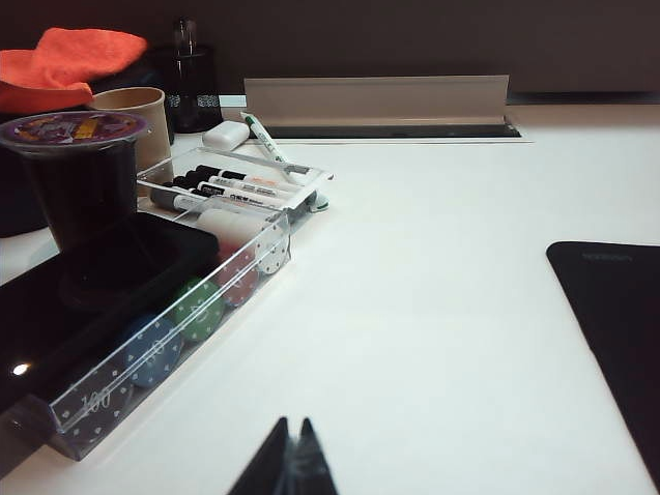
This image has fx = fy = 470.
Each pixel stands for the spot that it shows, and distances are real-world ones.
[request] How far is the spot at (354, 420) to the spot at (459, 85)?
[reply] Approximately 52.6 centimeters.
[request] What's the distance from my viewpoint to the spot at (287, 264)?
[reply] Approximately 37.7 centimeters.
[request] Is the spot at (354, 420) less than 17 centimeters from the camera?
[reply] No.
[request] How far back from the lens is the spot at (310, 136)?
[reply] Approximately 62.6 centimeters.
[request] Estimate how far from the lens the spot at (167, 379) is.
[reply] Approximately 28.3 centimeters.
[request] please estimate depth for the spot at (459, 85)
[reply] Approximately 64.1 centimeters.
